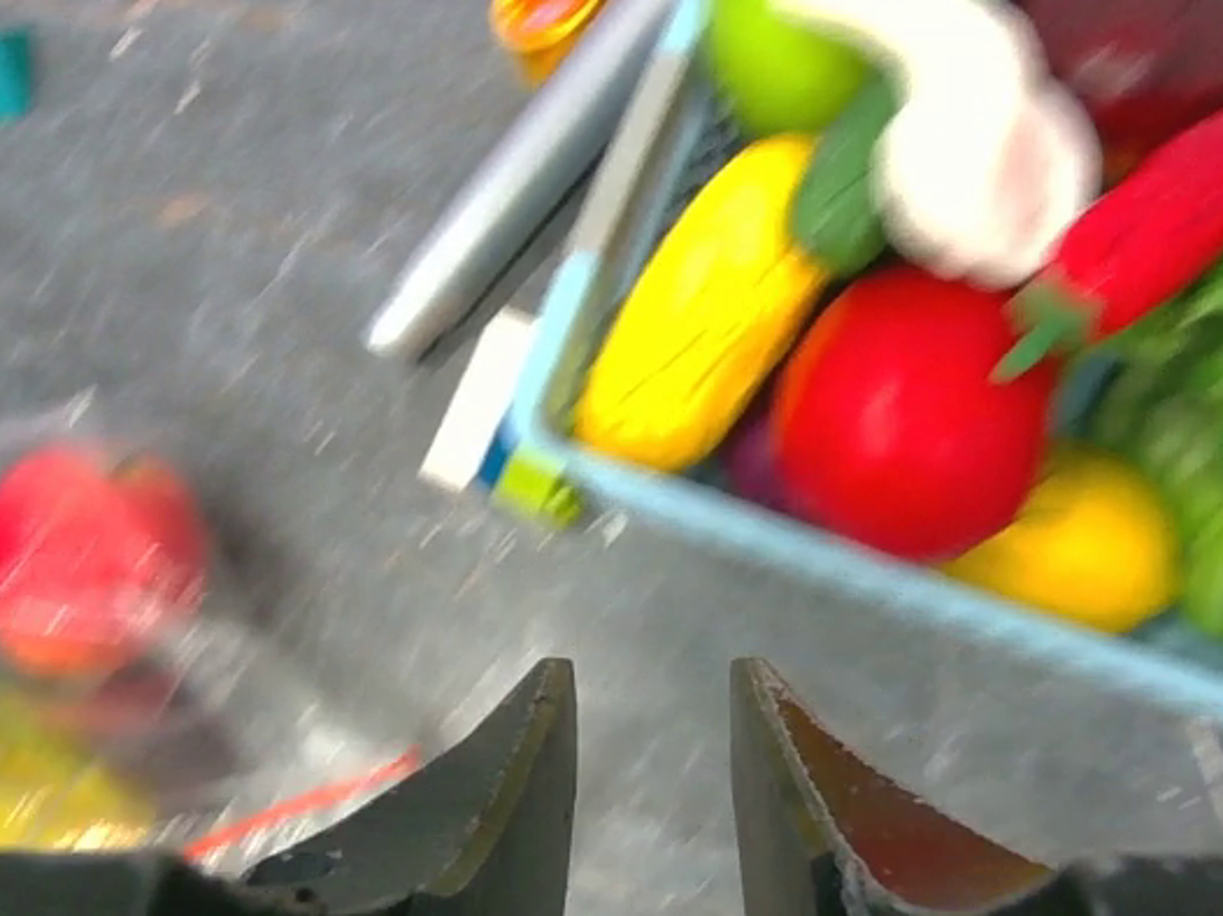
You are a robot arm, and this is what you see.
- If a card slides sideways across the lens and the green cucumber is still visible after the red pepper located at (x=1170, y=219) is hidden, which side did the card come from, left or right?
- right
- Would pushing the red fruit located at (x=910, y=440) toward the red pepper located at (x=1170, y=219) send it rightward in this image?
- yes
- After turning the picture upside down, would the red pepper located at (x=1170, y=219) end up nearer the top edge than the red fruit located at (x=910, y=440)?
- no
